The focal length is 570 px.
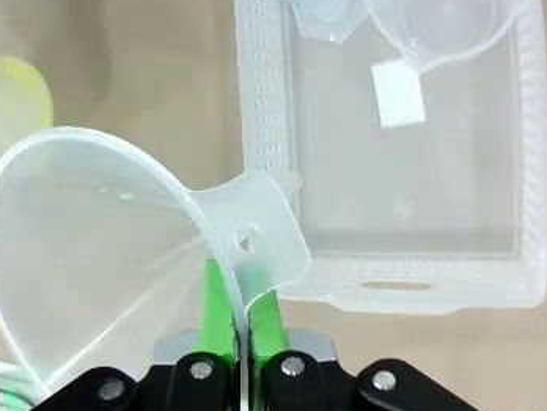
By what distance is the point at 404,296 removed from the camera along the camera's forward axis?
0.391m

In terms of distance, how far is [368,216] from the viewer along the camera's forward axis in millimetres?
465

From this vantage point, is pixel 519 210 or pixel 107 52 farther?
pixel 107 52

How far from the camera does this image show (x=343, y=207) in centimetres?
47.0

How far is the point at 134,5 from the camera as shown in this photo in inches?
19.68

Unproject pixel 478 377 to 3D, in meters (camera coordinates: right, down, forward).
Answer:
(0.177, 0.149, 0.456)

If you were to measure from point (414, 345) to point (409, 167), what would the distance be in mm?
151

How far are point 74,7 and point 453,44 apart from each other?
36.3 centimetres

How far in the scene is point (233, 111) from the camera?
487 mm

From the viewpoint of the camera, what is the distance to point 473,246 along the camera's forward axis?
1.445ft

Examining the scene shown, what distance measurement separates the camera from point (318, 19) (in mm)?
448

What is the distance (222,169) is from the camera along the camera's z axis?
500mm

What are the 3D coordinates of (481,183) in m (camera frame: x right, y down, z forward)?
(0.165, -0.015, 0.431)

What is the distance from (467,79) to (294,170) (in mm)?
161

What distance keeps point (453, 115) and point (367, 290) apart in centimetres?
15.1

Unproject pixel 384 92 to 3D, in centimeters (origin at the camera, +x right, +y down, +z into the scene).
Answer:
(8.9, -8.9, 44.3)

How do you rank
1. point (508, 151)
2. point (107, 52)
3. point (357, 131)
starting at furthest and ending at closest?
point (107, 52), point (357, 131), point (508, 151)

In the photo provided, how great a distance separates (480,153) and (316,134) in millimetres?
135

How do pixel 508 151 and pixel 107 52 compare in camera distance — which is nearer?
pixel 508 151

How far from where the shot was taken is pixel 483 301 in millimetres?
371

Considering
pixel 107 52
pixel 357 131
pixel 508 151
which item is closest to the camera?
pixel 508 151

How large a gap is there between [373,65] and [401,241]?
0.144 meters
